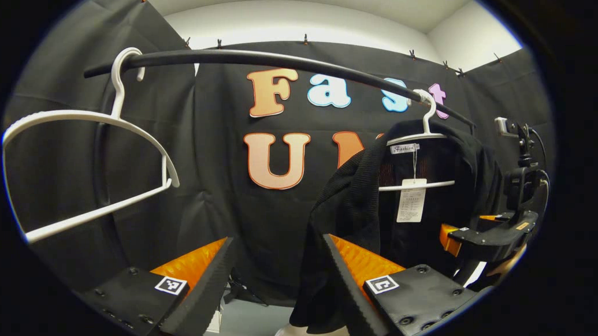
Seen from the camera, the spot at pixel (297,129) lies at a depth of 971 mm.
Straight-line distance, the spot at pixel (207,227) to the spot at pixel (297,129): 803 mm.
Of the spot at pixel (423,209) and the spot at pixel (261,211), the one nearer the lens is the spot at pixel (423,209).
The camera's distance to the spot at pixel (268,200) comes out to 988 mm.
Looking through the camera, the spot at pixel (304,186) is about 975 mm away.
